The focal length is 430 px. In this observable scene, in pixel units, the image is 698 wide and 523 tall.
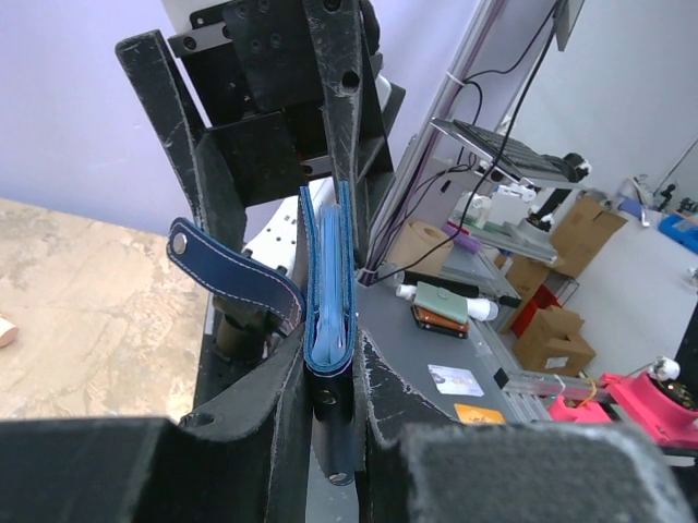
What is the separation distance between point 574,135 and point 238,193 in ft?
8.659

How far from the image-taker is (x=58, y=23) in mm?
579

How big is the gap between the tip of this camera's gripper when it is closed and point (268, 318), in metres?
0.361

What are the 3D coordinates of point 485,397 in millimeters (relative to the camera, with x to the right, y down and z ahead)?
(217, 221, 706)

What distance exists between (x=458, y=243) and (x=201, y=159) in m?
1.141

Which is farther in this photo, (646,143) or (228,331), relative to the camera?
(646,143)

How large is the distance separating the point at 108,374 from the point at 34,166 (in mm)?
411

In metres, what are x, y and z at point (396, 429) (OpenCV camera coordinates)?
(0.006, 0.025, 0.065)

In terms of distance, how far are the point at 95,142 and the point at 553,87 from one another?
2.269 meters

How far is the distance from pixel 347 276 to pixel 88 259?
2.078 feet

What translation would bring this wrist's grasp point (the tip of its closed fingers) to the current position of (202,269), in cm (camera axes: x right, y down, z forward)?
(-4.7, -2.3, 0.3)

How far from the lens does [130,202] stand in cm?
73.2

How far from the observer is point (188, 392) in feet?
1.645

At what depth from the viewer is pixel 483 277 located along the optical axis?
1134 millimetres

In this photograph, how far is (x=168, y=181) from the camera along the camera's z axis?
0.727m

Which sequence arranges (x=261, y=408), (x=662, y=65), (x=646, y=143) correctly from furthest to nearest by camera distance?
1. (x=646, y=143)
2. (x=662, y=65)
3. (x=261, y=408)

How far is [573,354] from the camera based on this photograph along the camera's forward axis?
2456 mm

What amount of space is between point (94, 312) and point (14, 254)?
15.2cm

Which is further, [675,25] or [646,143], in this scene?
[646,143]

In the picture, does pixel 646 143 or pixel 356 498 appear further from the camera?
pixel 646 143

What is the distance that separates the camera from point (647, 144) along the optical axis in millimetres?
2518

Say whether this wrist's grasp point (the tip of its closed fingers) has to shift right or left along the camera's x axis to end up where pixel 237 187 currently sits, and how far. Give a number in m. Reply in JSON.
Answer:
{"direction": "left", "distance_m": 0.057}

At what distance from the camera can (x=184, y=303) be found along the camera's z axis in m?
0.626

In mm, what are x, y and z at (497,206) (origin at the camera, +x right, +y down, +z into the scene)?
(501, -207, 1498)

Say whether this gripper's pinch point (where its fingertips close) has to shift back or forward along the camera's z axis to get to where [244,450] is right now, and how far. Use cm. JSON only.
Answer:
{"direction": "back", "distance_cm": 10.1}

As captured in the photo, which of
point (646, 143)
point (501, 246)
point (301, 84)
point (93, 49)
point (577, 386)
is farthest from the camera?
point (646, 143)

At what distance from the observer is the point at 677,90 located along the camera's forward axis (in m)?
2.354
